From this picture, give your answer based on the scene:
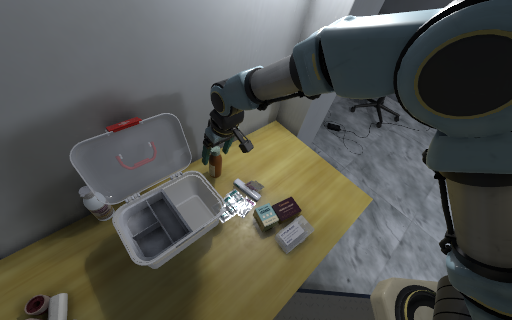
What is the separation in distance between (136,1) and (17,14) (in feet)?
0.50

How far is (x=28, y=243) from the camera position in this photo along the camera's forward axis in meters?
0.51

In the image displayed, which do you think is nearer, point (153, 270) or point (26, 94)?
point (26, 94)

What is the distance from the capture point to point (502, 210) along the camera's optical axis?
199 millimetres

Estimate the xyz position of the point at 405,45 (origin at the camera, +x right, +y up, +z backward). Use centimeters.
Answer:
(12.5, 9.6, -17.7)

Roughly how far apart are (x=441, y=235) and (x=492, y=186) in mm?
1851

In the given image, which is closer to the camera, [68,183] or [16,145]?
[16,145]

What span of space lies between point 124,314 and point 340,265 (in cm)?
120.5

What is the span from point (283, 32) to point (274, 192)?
49.3cm

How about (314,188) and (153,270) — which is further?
(314,188)

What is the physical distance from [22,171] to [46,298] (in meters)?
0.26

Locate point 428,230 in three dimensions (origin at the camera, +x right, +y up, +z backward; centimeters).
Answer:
(126.7, -51.8, -155.6)

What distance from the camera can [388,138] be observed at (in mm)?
2186

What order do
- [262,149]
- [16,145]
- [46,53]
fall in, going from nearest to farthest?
[46,53] < [16,145] < [262,149]

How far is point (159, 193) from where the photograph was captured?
53.8cm

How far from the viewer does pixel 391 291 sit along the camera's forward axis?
43.0cm

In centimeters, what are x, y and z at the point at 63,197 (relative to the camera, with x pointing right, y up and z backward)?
(-44.8, -8.7, -49.3)

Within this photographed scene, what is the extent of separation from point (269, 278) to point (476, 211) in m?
0.45

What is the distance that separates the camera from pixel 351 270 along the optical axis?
129.0 centimetres

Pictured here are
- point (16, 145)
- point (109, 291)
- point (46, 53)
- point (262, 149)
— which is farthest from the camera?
point (262, 149)

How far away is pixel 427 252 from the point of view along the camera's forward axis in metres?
1.44

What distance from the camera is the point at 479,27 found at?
0.14 m

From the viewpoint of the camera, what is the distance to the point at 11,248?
1.603 ft
